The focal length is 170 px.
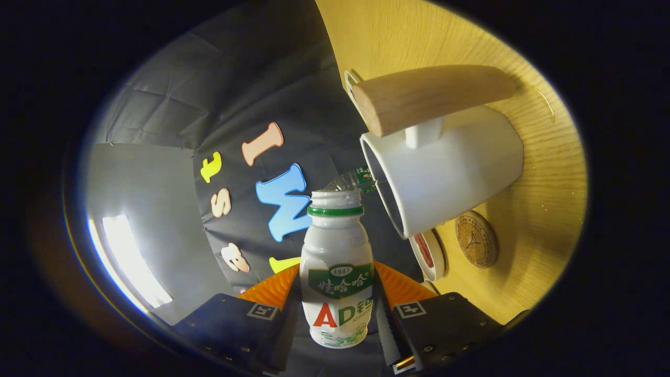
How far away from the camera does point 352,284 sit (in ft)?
0.321

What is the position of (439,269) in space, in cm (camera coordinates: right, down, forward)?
(20.1, 17.1, 27.2)

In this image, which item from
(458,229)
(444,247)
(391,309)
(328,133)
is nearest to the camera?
(391,309)

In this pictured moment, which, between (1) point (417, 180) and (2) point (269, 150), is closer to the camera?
(1) point (417, 180)

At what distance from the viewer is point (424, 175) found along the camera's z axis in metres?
0.075

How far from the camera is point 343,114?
2.614 feet

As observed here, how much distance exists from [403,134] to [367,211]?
2.186 feet

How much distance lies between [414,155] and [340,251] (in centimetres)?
7.5

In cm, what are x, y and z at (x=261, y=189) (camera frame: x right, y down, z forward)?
(-42.7, -3.7, 87.3)

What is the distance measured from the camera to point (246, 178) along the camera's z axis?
0.901m

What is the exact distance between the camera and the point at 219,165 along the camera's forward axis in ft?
3.114

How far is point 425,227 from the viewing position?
8.7cm

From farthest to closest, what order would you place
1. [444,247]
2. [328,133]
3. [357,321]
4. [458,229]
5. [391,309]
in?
[328,133] > [444,247] > [458,229] > [357,321] > [391,309]

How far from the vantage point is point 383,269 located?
11.9cm

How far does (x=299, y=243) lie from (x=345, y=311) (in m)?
0.769

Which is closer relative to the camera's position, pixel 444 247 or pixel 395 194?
pixel 395 194

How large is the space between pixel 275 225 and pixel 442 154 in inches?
35.13

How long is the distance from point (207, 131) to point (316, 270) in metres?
1.394

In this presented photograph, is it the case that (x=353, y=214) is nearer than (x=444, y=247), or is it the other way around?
(x=353, y=214)

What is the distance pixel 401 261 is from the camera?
0.686 metres

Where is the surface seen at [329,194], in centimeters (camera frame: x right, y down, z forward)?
(-0.6, 0.0, 10.5)

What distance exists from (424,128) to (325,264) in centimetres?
10.0

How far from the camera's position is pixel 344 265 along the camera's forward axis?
0.098m
